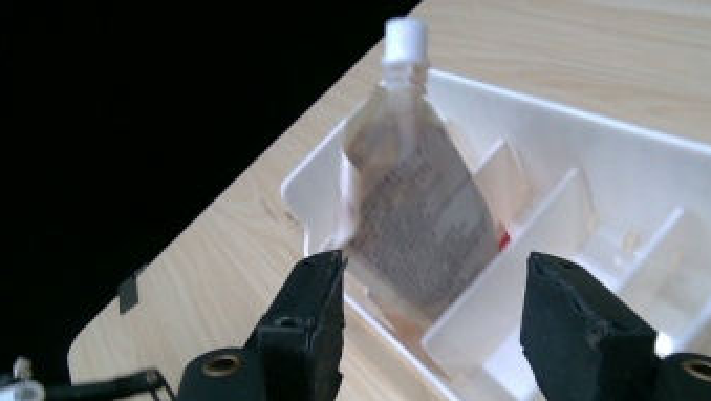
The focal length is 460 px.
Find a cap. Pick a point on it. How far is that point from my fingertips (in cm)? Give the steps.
Where the fingertips would meet: at (425, 278), depth: about 11.2 cm
Cap: at (403, 28), depth: about 18.3 cm
Forward = object depth - fingertip depth = 18.3 - 11.2 = 7.1 cm
Right of the fingertips: about -0.3 cm
Down from the fingertips: about -9.6 cm
Total distance = sqrt(forward^2 + right^2 + down^2) = sqrt(7.1^2 + (-0.3)^2 + (-9.6)^2) = 11.9 cm
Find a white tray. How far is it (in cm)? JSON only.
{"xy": [638, 202], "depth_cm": 23.1}
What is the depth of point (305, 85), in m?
0.591
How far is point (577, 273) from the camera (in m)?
0.089
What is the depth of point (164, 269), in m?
0.474
